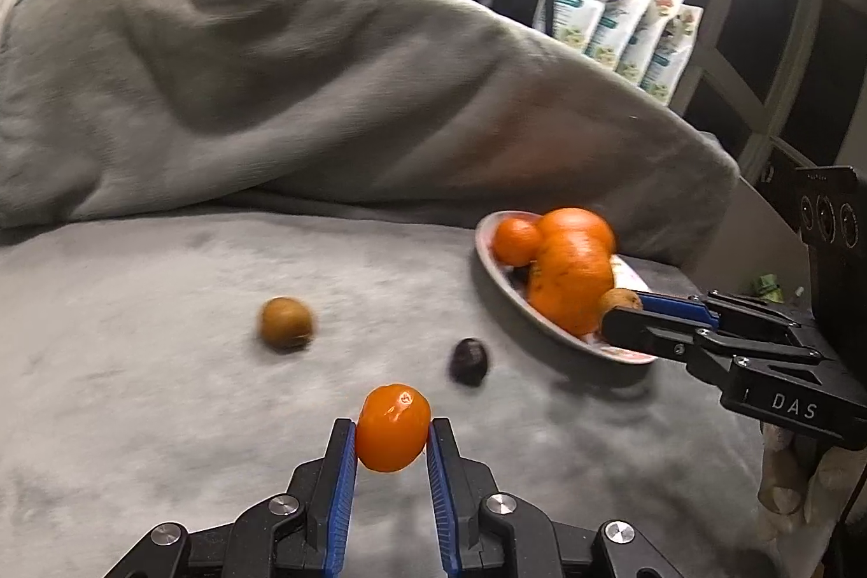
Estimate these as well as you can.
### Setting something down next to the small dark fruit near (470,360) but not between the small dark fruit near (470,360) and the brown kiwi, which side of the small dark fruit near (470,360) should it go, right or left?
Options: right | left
right

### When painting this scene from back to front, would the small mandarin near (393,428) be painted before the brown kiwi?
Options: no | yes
no

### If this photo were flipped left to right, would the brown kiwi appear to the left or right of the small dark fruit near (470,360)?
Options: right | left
right

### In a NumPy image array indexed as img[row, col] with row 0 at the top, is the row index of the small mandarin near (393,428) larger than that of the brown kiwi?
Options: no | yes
yes

